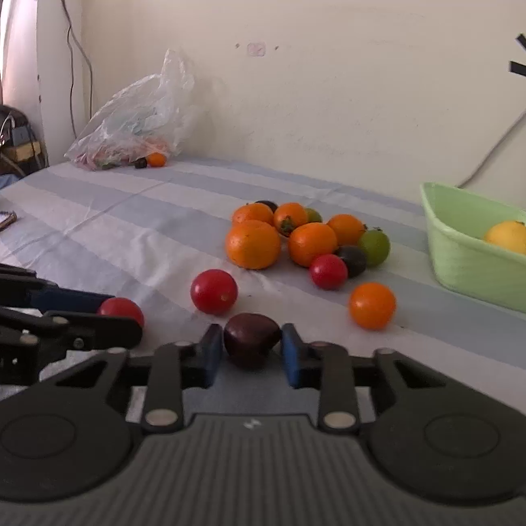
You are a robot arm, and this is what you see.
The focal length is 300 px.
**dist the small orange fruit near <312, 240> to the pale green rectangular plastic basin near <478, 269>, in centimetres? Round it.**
Close to 13 cm.

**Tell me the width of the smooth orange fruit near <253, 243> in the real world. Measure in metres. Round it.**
Just about 0.04 m.

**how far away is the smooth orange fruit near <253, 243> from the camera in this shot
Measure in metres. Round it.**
0.22 m.

